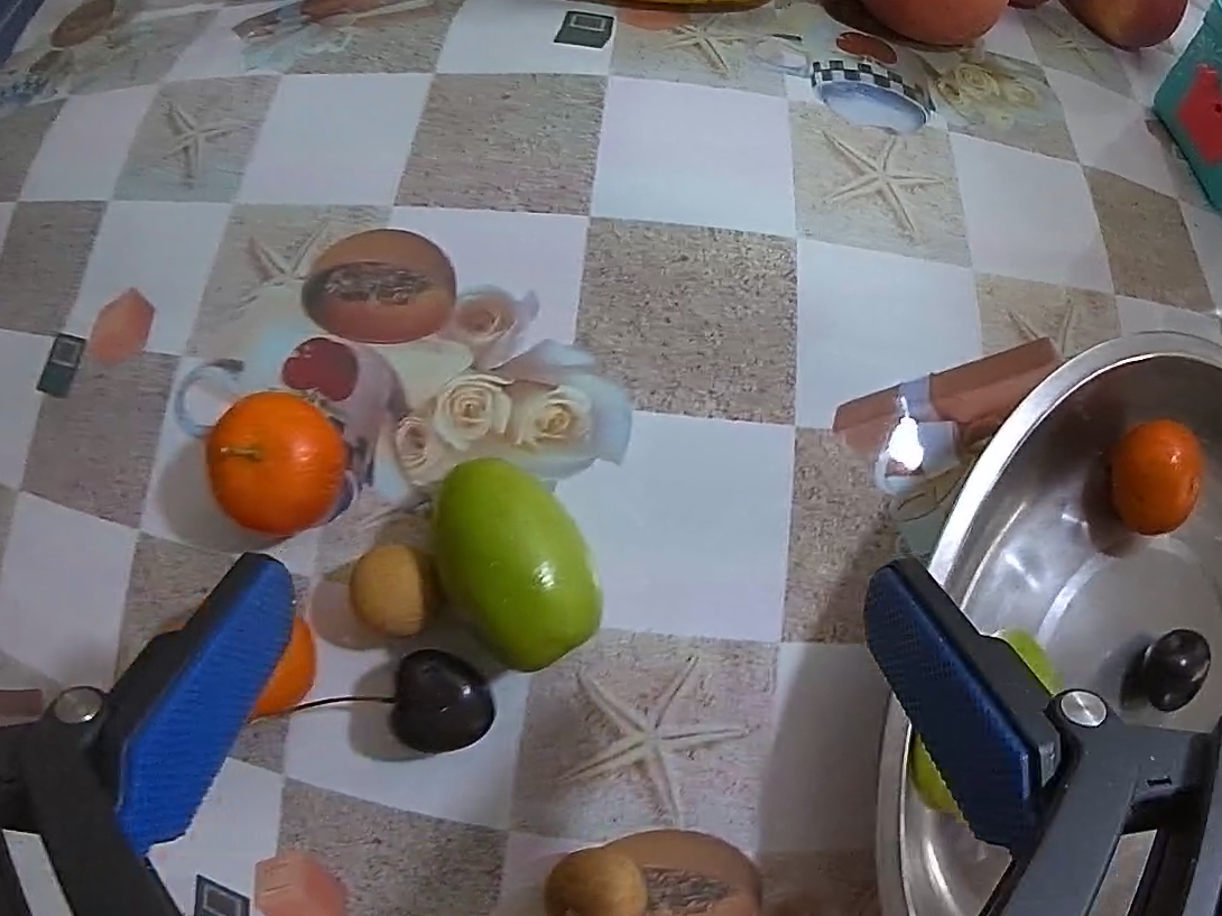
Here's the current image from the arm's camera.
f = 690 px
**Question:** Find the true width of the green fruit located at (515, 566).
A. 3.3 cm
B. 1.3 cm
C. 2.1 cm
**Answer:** A

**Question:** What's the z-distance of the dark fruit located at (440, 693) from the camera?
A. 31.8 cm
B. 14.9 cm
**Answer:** B

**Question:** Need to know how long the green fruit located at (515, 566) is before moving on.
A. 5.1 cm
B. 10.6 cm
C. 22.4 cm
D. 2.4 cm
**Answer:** A

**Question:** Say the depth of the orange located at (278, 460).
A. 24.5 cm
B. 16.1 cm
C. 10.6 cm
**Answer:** B

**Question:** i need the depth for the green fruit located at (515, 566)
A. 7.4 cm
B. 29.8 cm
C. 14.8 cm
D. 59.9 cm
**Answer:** C

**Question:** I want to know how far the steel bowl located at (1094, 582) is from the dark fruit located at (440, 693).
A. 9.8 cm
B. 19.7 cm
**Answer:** B

